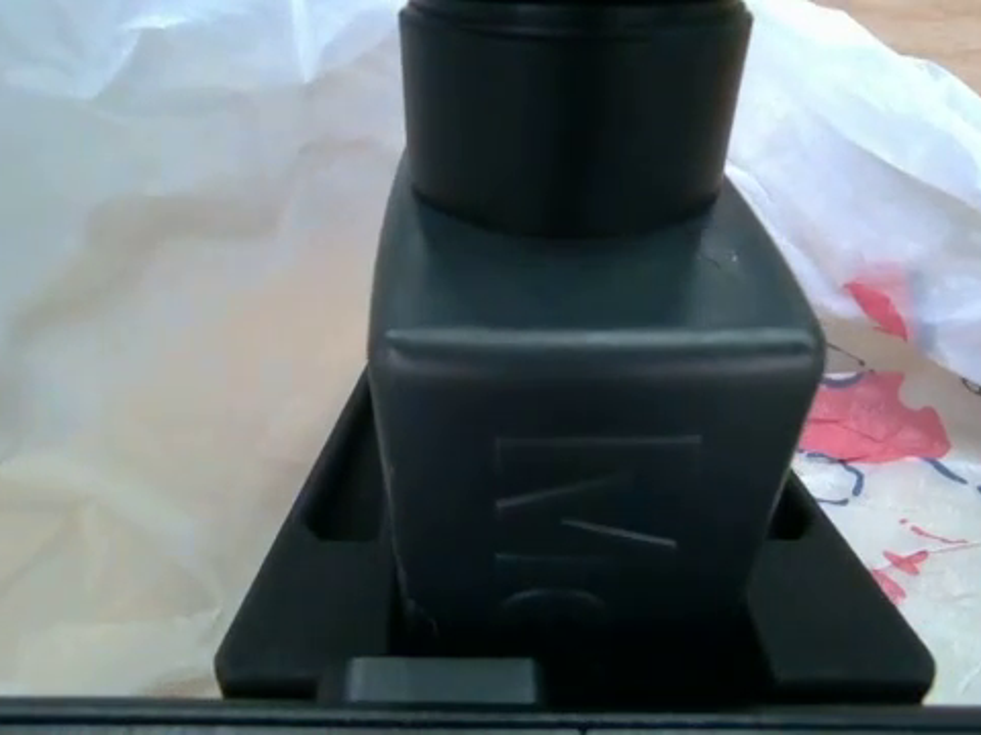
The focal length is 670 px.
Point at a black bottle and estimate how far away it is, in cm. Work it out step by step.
Pixel: (599, 339)
Edges: (372, 324), (816, 324)
Size in pixels = 816 − 372 = 444 px
Actual size ≈ 3.6 cm
Distance = focal length × actual size ÷ size in pixels = 670 × 3.6 ÷ 444 = 5.4 cm
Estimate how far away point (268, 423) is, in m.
0.16
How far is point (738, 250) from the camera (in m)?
0.06
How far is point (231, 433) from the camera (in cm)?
15.2
